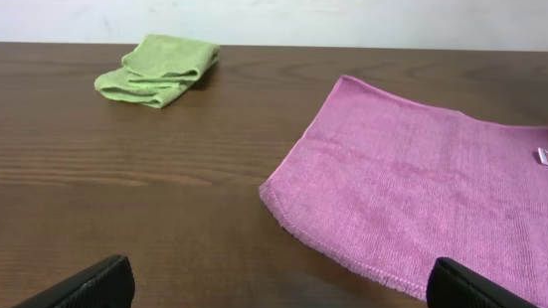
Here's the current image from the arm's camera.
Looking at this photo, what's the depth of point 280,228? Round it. approximately 11in
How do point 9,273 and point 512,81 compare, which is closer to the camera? point 9,273
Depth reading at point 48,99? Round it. approximately 17in
